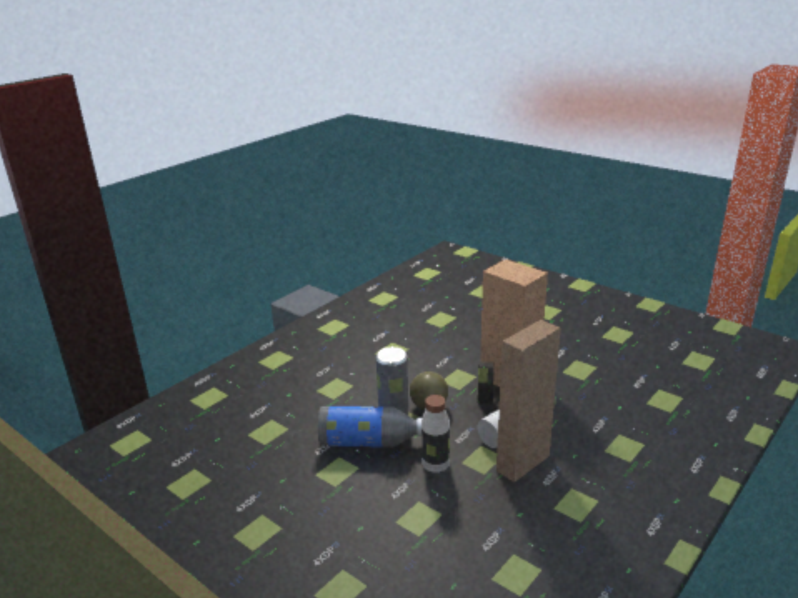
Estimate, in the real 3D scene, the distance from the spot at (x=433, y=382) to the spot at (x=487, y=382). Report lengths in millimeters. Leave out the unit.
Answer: 98
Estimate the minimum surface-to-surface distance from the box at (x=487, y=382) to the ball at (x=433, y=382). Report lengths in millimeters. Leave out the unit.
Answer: 53
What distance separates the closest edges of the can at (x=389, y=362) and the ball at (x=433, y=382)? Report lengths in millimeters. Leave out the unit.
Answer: 10
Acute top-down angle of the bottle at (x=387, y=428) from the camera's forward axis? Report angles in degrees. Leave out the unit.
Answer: 85
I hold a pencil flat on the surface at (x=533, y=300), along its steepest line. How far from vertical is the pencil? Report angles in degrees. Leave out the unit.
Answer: 0
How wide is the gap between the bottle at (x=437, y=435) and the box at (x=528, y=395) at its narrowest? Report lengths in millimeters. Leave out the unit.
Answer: 75
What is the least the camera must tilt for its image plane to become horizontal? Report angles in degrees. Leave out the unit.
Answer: 63
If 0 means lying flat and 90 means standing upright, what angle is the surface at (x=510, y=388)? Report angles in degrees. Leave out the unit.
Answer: 90
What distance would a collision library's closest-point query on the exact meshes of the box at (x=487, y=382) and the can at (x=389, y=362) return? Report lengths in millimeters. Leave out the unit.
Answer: 129
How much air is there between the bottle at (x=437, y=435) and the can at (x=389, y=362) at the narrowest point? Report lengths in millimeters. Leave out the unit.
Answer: 89
